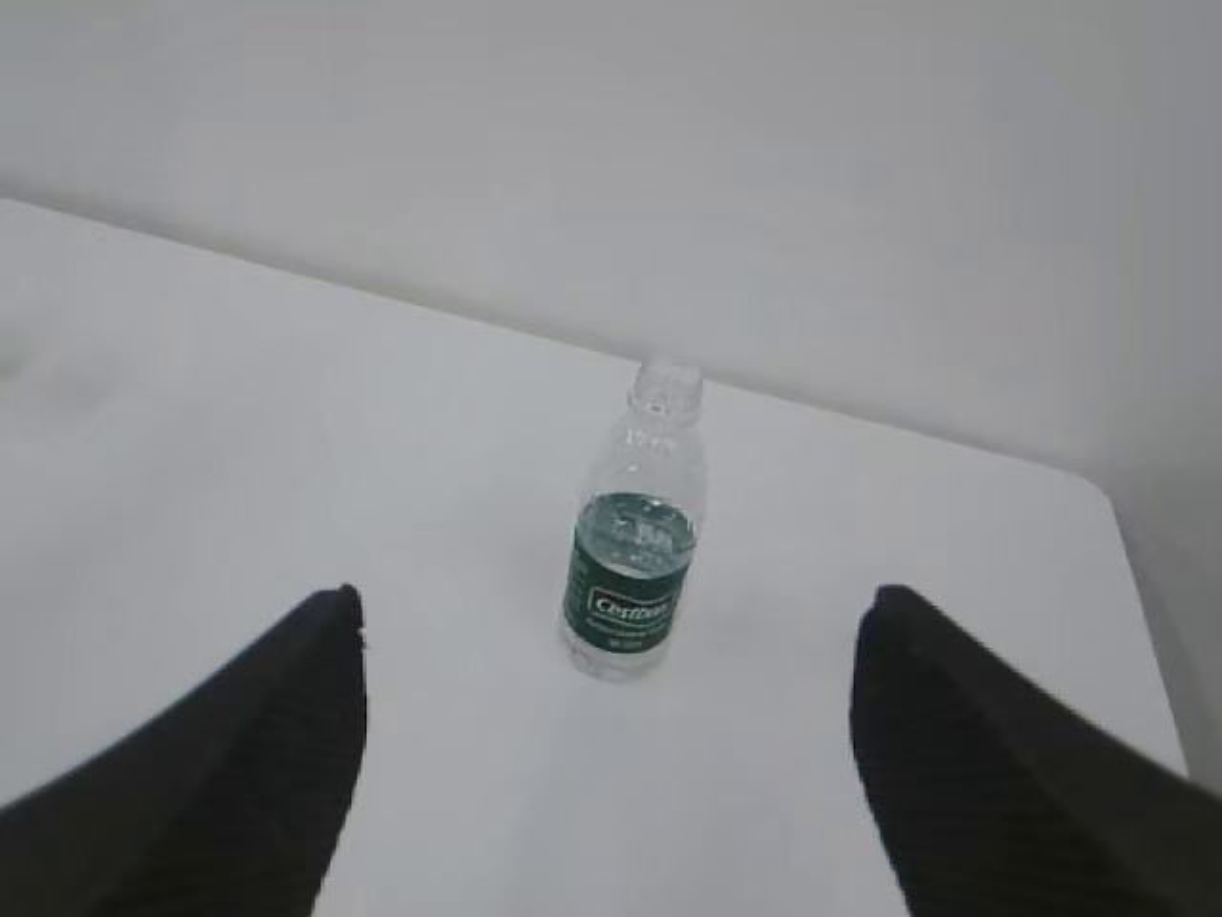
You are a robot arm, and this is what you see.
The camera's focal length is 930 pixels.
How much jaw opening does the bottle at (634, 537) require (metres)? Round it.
0.06 m
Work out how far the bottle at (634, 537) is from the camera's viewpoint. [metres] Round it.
0.42 m
